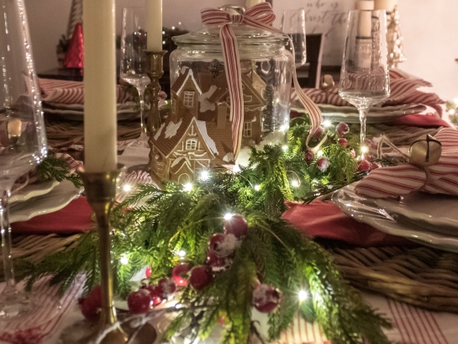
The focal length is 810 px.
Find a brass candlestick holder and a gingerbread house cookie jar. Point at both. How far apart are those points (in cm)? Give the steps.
Brass candlestick holder: at (107, 311), depth ≈ 59.2 cm
Gingerbread house cookie jar: at (216, 97), depth ≈ 87.7 cm
Offset across the image ≈ 17.9 cm
Depth offset = 87.7 - 59.2 = 28.5 cm
Straight-line distance = √(offset across the image² + depth offset²) = √(17.9² + 28.5²) = 33.7 cm
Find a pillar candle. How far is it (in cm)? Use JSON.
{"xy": [99, 55], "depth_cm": 58.2}
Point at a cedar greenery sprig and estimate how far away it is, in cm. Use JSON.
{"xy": [252, 262], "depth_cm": 62.4}
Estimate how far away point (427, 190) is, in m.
0.792
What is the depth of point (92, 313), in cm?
61.6
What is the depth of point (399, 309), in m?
0.656
